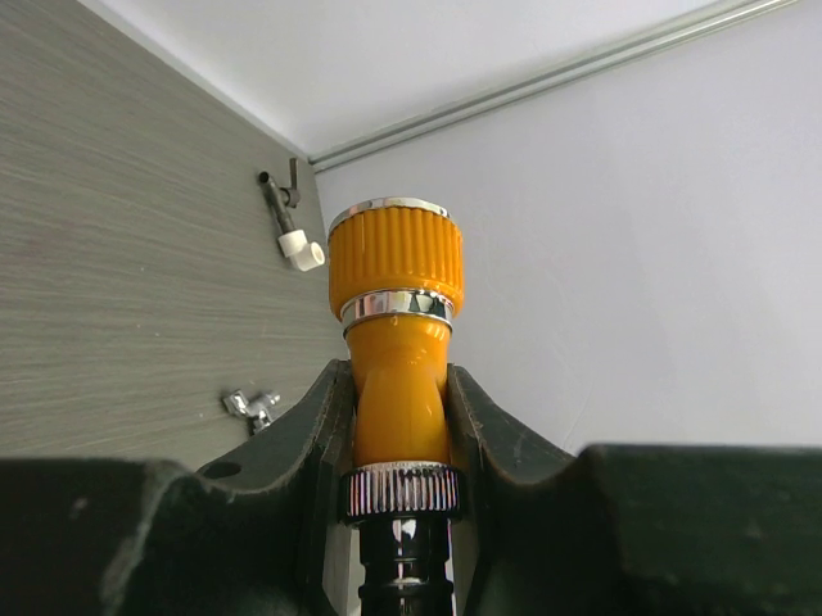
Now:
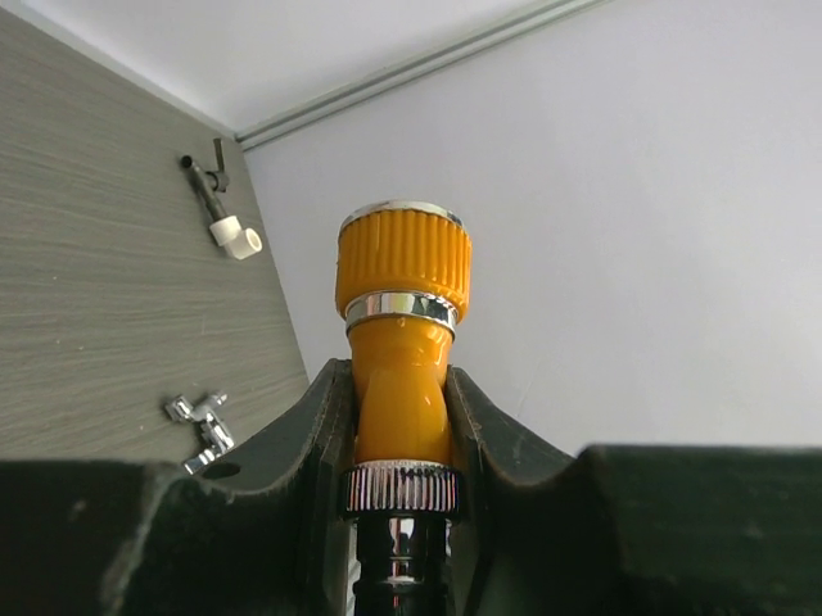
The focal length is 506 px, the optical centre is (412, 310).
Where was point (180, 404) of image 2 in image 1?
[237, 398]
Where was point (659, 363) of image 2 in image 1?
[716, 408]
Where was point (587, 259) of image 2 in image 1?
[644, 296]
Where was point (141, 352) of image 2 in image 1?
[208, 345]
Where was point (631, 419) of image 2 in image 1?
hidden
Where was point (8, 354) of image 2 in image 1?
[97, 331]
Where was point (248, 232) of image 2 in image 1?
[313, 246]
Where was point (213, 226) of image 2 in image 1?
[282, 238]
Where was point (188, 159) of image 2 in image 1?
[265, 175]
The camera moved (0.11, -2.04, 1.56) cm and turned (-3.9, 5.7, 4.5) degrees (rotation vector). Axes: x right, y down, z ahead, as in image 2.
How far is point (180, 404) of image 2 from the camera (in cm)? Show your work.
Same point in image 1: (237, 398)
Lens distortion: small
With the camera's turn undone = (237, 398) rotated by (3.9, -5.7, -4.5) degrees = (187, 381)
Shift in y = 381 − 404 = -23 px
Pixels from centre = 381 − 310 = 71 px
Depth = (focal length × move down − pixels from centre × move ahead) / shift = (506 × (-2.04) − 71 × 1.56) / (-23) = (-1032.24 − 110.76) / (-23) = -1143 / (-23) = 49.7 cm
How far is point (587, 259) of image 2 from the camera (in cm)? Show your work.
Same point in image 1: (644, 296)
Lens distortion: small
With the camera's turn undone = (644, 296) rotated by (3.9, -5.7, -4.5) degrees = (584, 247)
Shift in y = 247 − 259 = -12 px
Pixels from centre = 247 − 310 = -63 px
Depth = (focal length × move down − pixels from centre × move ahead) / shift = (506 × (-2.04) − (-63) × 1.56) / (-12) = (-1032.24 − (-98.28)) / (-12) = -933.96 / (-12) = 77.8 cm
